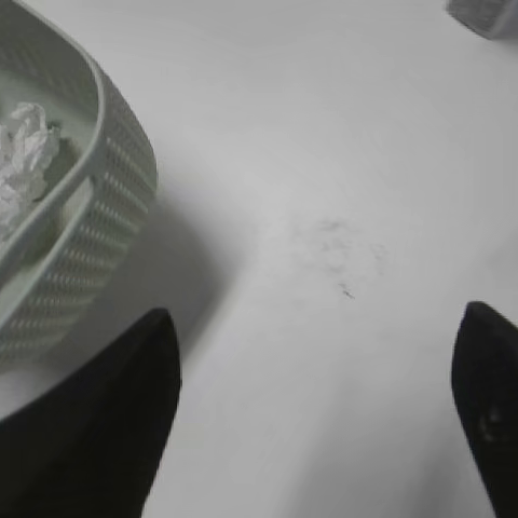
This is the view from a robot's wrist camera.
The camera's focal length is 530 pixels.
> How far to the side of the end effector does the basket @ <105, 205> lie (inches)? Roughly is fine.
Left by 3 inches.
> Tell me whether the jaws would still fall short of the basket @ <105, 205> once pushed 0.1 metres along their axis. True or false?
False.
